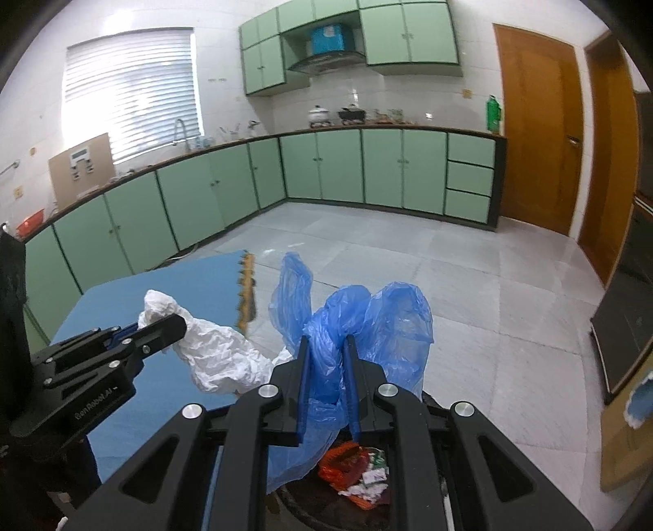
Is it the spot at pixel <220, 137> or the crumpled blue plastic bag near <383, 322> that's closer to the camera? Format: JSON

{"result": "crumpled blue plastic bag near <383, 322>"}

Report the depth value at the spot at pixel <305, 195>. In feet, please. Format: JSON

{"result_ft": 8.3}

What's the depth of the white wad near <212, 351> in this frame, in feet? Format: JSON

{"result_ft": 0.5}

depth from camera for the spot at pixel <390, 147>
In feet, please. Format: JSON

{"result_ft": 5.9}

